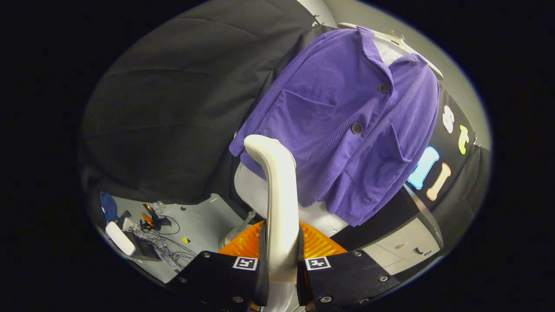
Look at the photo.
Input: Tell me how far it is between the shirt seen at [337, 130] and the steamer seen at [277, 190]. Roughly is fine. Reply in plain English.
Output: 16 centimetres
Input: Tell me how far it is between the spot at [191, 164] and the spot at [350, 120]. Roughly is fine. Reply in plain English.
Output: 92 centimetres
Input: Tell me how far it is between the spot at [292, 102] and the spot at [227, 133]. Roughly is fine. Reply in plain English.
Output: 66 centimetres
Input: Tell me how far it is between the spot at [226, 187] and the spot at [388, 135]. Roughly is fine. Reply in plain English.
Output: 112 centimetres
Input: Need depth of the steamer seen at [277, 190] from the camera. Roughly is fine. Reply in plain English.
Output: About 13 centimetres from the camera.
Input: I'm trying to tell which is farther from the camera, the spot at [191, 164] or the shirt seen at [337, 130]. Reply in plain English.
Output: The spot at [191, 164] lies farther out.
